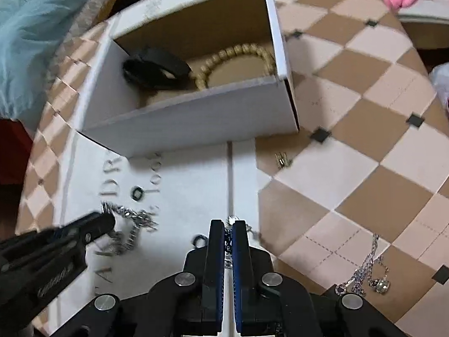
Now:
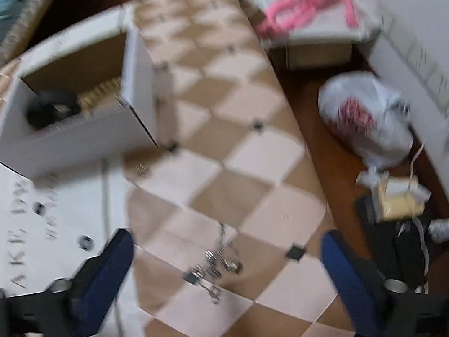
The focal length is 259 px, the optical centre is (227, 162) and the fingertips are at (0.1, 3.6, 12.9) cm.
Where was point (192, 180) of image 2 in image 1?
[343, 179]
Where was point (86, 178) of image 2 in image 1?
[204, 163]
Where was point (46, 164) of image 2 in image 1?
[151, 140]
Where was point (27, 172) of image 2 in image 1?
[121, 148]
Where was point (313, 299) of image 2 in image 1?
[445, 326]
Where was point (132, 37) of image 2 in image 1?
out of view
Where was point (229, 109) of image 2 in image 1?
[381, 95]
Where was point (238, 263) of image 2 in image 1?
[385, 283]
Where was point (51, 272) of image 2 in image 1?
[148, 270]
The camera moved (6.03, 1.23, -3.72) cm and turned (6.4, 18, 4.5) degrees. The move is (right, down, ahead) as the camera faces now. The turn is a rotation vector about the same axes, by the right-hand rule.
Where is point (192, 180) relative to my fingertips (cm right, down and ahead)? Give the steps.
In image 1: (343, 179)
Lens distortion: too large to triangulate
Estimated depth ≈ 23.1 cm
Right of the camera = (x - centre x) · depth / focal length = (192 - 227) · 23.1 / 259 = -3.1 cm
Down from the camera = (y - centre y) · depth / focal length = (180 - 162) · 23.1 / 259 = 1.6 cm
From the fingertips = (right, down, depth) - fingertips = (-3.1, 1.6, 23.1) - (0.1, 3.6, 12.9) = (-3.2, -2.0, 10.2) cm
Between the fingers? no
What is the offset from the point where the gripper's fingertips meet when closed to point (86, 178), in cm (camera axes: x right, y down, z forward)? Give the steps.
In image 1: (204, 163)
Lens distortion: too large to triangulate
Estimated depth ≈ 24.5 cm
Right of the camera ≈ -14.9 cm
Down from the camera ≈ 1.8 cm
From the fingertips = (right, down, depth) - fingertips = (-14.9, 1.8, 24.5) - (0.1, 3.6, 12.9) = (-15.0, -1.8, 11.6) cm
Between the fingers? no
